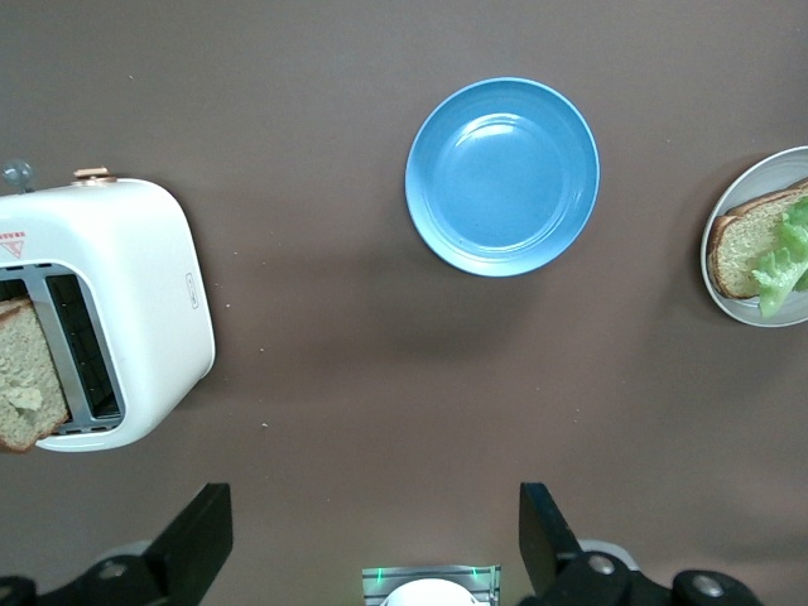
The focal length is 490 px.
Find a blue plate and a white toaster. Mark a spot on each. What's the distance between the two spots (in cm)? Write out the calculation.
Blue plate: pixel (503, 167), depth ≈ 51.3 cm
White toaster: pixel (99, 251), depth ≈ 37.7 cm
Difference in the image plane ≈ 35.6 cm
Depth difference = 51.3 - 37.7 = 13.6 cm
Total distance = √(difference in the image plane² + depth difference²) = √(35.6² + 13.6²) = 38.1 cm
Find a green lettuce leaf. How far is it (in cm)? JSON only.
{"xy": [780, 270], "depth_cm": 52.1}
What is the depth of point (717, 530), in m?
0.677
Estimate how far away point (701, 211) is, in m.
0.537
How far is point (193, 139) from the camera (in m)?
0.501
